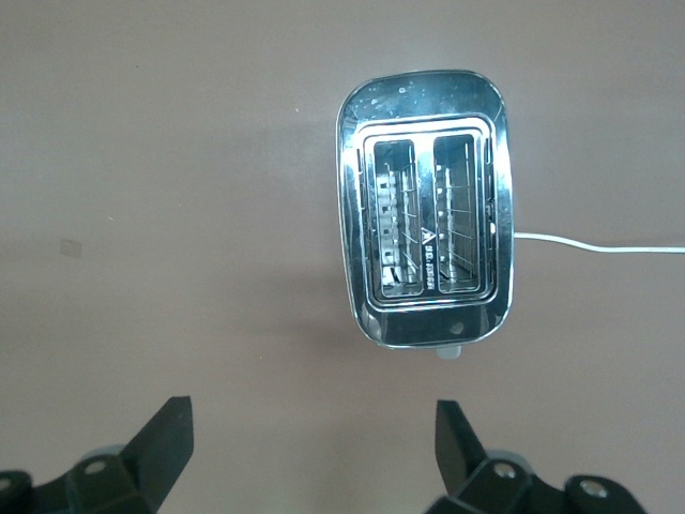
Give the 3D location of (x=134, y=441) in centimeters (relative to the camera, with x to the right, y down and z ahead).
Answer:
(-5.9, 5.1, 11.5)

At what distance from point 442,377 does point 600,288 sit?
249mm

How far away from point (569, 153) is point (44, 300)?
746 millimetres

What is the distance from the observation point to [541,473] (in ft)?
1.986

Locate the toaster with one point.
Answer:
(425, 322)

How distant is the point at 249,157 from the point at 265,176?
32 millimetres

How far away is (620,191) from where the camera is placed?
0.544 m

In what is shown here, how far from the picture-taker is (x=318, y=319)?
0.577 m

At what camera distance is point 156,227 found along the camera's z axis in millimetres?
562

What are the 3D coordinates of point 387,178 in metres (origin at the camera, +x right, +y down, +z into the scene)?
(0.047, -0.088, 0.453)

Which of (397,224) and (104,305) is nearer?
(397,224)

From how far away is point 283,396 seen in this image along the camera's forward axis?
595 mm

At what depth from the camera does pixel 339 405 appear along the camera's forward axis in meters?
0.595

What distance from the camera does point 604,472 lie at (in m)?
0.603

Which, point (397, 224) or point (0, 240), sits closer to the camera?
point (397, 224)

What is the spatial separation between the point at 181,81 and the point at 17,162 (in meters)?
0.249

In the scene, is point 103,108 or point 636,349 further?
point 636,349

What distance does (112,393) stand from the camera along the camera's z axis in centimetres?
59.8
